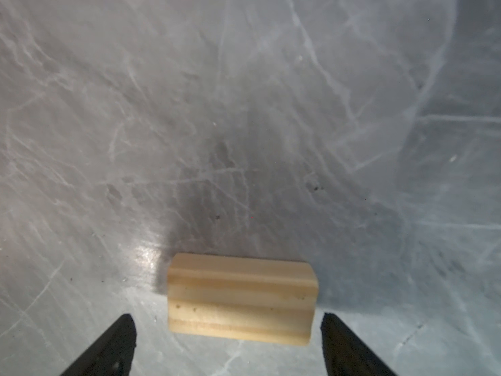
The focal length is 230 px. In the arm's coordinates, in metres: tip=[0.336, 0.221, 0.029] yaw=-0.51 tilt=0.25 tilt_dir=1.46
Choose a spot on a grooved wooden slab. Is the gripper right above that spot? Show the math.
Grooved wooden slab: at (241, 297)
Spot straight below the gripper: (225, 324)
Error right in the picture ≈ 0.006 m
Error up in the picture ≈ 0.011 m
Picture right, in the arm's axes = (cos(yaw), sin(yaw)) = (cos(-0.51), sin(-0.51)) = (0.873, -0.488)
Picture up, in the arm's axes = (-sin(yaw), cos(yaw)) = (0.488, 0.873)
Move = error right * picture right + error up * picture up = 0.006 * (0.873, -0.488) + 0.011 * (0.488, 0.873) = (0.011, 0.007) m
Goal = tip + move = (0.336, 0.221) + (0.011, 0.007) = (0.347, 0.228) m
Length of the move = sqrt(0.011^2 + 0.007^2) = 0.013 m
Lined up (within 0.02 m)? 0.013 < 0.02, so yes
